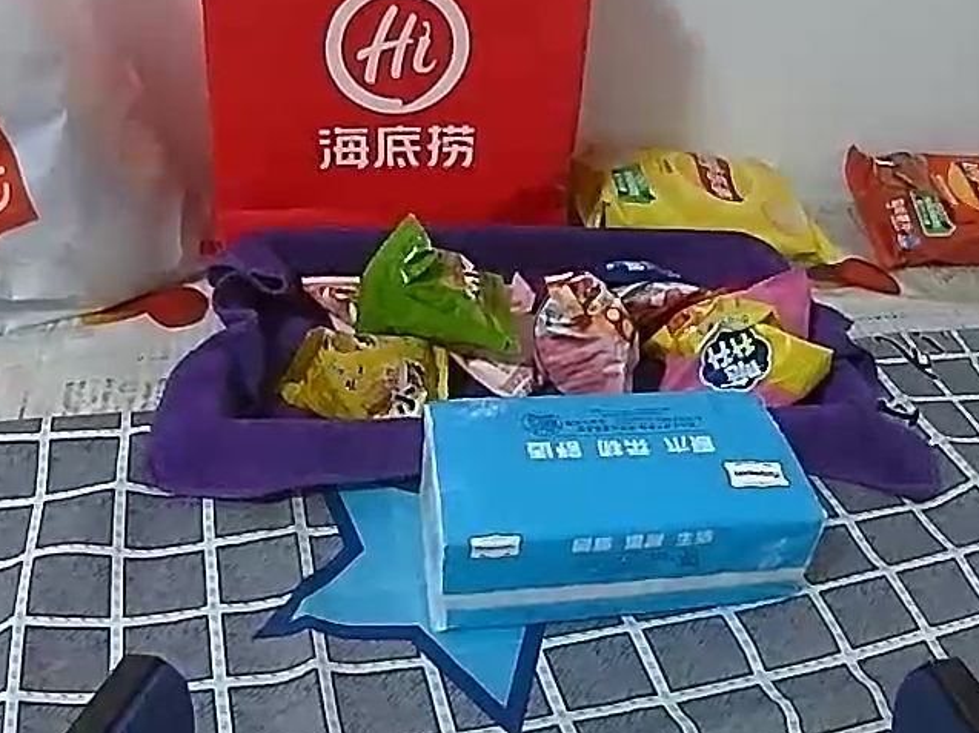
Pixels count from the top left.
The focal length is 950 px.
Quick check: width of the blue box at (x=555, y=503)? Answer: 91 millimetres
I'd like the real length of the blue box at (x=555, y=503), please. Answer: 158 millimetres
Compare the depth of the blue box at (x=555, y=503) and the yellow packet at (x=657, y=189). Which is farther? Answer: The yellow packet
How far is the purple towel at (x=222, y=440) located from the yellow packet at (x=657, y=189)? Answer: 364 millimetres
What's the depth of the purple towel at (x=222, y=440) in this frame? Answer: 406 millimetres
